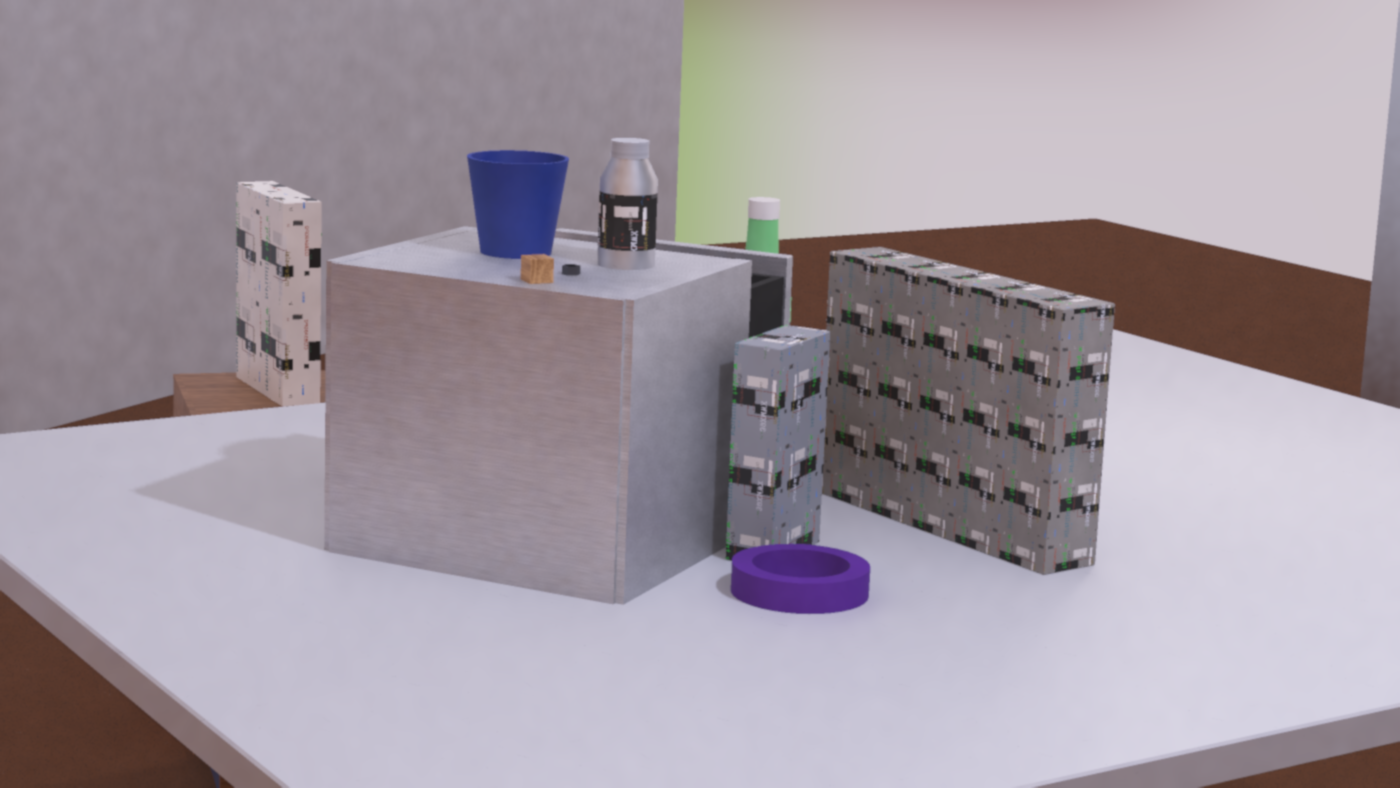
From this vantage point, how far off is the box at (968, 405)?
A) 1.5 m
B) 2.1 m

B)

From this vantage point, how far off is the spot at (444, 225)?
A) 3.1 m
B) 6.3 m

B)

From this vantage point, how far off is the cup at (516, 200)?
A) 2.0 m
B) 3.0 m

A)

From this vantage point, how far off is the spot at (657, 254)?
A) 2.1 m
B) 1.2 m
C) 3.5 m
D) 0.7 m

A)

From this vantage point, how far off is the spot at (661, 342)?
A) 0.9 m
B) 1.4 m
C) 1.9 m

C)

